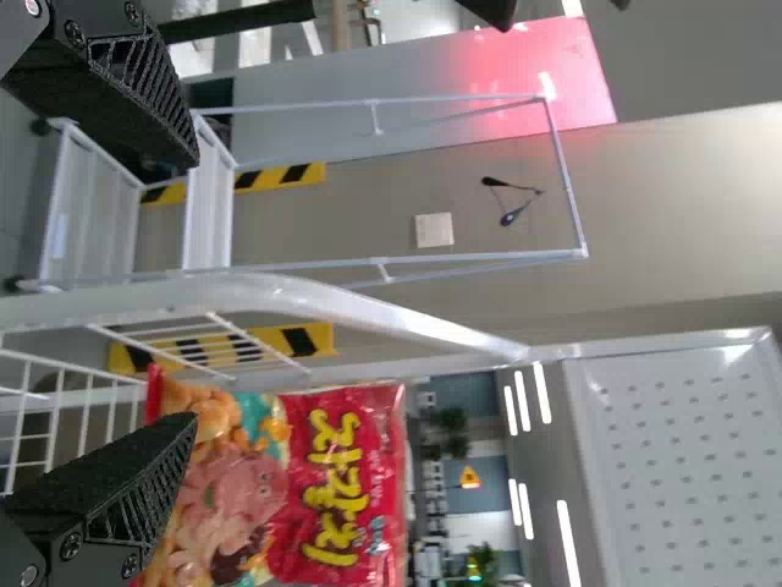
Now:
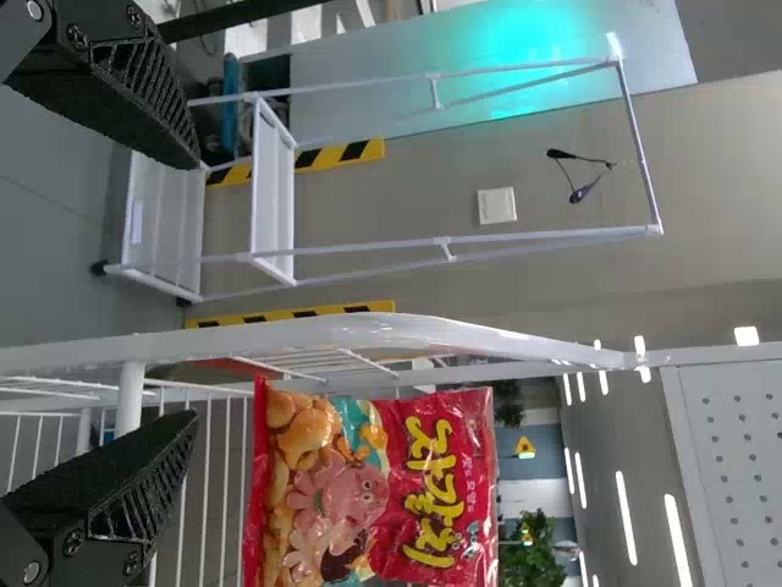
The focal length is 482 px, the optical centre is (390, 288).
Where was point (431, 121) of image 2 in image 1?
[371, 147]
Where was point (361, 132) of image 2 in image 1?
[302, 155]
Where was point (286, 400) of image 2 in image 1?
[182, 391]
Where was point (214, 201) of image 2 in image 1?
[147, 219]
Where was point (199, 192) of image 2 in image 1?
[132, 209]
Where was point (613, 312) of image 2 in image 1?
[546, 334]
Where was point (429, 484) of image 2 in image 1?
[332, 477]
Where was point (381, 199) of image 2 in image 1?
[321, 221]
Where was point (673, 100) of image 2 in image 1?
[596, 136]
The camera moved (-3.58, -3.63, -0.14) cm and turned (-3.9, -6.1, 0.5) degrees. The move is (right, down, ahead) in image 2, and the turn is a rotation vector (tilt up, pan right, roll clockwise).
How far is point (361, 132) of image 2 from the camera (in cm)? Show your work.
In image 1: (302, 155)
Lens distortion: small
With the camera's turn undone = (302, 155) rotated by (3.9, 6.1, -0.5) degrees = (352, 122)
Shift in y = 122 - 132 = -10 px
Pixels from centre = 122 - 288 = -166 px
Depth = (focal length * move down - pixels from centre * move ahead) / shift = (482 * (-3.63) - (-166) * (-0.14)) / (-10) = (-1749.66 - 23.24) / (-10) = -1772.9 / (-10) = 177.3 cm
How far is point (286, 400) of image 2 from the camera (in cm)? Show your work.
In image 1: (182, 391)
Lens distortion: small
With the camera's turn undone = (182, 391) rotated by (3.9, 6.1, -0.5) degrees = (243, 355)
Shift in y = 355 - 400 = -45 px
Pixels from centre = 355 - 288 = 67 px
Depth = (focal length * move down - pixels from centre * move ahead) / shift = (482 * (-3.63) - 67 * (-0.14)) / (-45) = (-1749.66 - (-9.38)) / (-45) = -1740.28 / (-45) = 38.7 cm
